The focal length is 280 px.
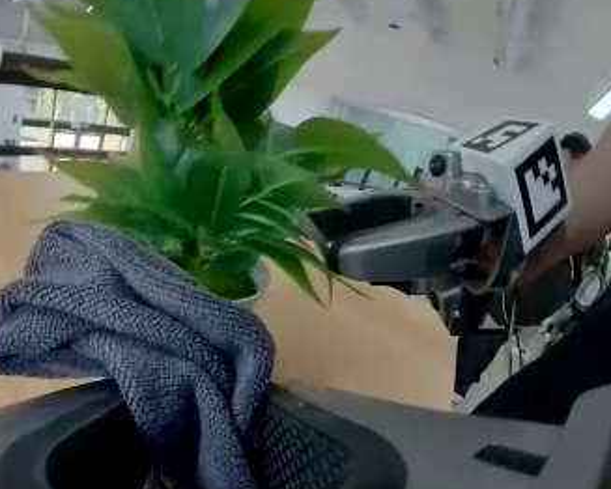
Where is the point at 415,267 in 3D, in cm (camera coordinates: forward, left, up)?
(17.9, -6.7, -1.4)

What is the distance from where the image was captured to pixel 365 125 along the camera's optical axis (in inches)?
232.43

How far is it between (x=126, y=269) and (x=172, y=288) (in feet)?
0.057

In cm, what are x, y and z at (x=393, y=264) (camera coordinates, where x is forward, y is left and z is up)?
(17.5, -5.2, -1.1)

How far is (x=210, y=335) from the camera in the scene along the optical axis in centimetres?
8.7

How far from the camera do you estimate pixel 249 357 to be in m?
0.090

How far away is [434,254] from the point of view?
0.178 m

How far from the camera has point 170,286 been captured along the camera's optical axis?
8.5 cm

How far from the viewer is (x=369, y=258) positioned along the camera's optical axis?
17.2 cm

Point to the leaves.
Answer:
(195, 139)

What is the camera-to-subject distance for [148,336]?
72 millimetres

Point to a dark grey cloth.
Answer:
(159, 344)

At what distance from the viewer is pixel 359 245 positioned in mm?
171
